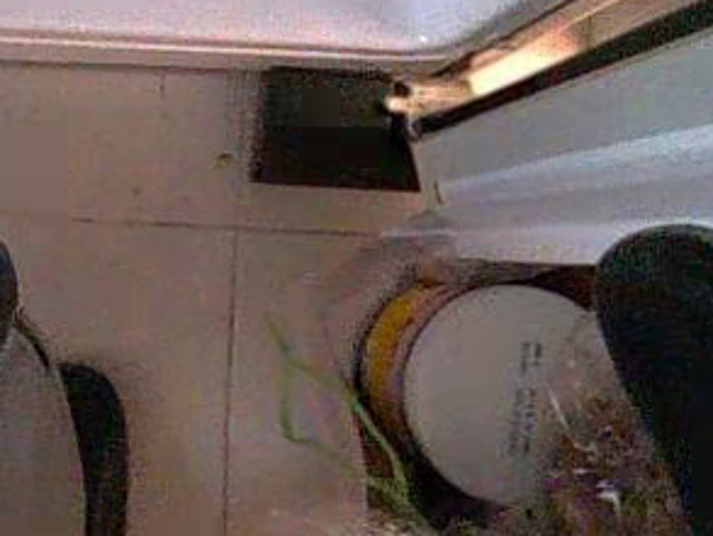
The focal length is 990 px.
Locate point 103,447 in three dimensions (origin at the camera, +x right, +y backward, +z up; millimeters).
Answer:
(-143, -555, -100)

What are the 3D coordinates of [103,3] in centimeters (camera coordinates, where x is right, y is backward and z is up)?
(-11.3, -42.5, 11.8)

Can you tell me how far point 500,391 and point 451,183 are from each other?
0.120 meters

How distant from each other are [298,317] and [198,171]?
0.103 metres

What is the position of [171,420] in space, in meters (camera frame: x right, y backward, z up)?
(-0.107, -0.574, -0.087)

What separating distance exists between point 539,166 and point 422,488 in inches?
5.65

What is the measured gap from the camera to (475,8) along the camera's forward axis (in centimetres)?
42.5

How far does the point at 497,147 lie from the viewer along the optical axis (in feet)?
1.321

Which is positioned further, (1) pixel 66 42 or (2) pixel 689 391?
(1) pixel 66 42

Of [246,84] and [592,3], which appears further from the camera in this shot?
[246,84]

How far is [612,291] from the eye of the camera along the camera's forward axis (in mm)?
109

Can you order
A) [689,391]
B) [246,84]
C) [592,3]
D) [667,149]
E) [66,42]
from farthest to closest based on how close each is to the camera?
[246,84], [66,42], [592,3], [667,149], [689,391]

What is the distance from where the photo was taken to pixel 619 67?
11.85 inches

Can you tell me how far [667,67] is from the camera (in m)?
0.269

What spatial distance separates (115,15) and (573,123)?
0.707 ft

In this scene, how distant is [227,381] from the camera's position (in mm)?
576

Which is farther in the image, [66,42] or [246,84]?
[246,84]

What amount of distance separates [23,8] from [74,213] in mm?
146

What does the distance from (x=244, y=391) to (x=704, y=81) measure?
0.380m

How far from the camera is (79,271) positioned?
1.789 ft

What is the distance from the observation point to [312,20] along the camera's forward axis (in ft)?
1.473

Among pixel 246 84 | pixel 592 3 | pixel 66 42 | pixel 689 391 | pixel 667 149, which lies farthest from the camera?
pixel 246 84

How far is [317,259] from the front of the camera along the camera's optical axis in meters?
0.573
